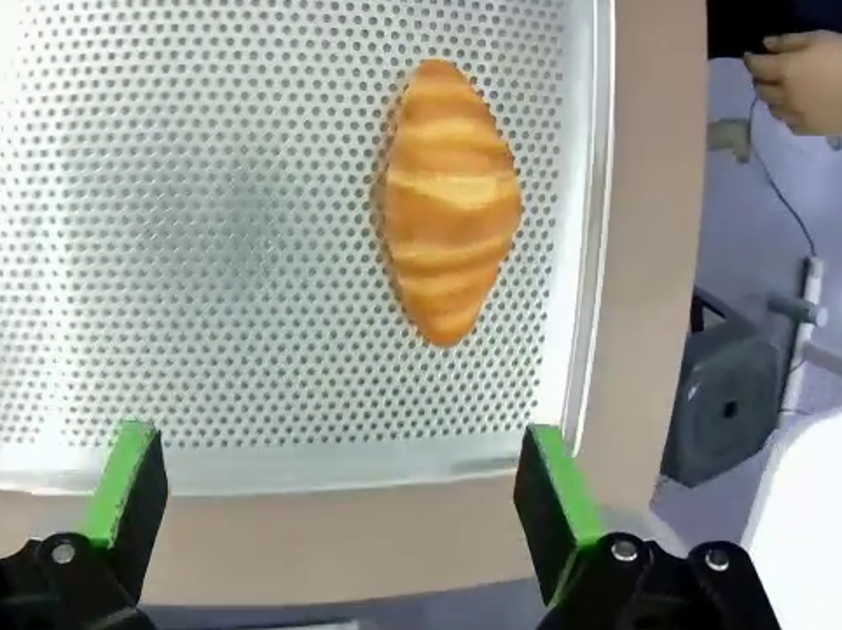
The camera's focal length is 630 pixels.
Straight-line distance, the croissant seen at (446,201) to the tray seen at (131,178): 15.9 cm.
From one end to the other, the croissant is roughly 13.0 cm.
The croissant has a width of 7.2 cm.
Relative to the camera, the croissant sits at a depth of 28.9 cm.
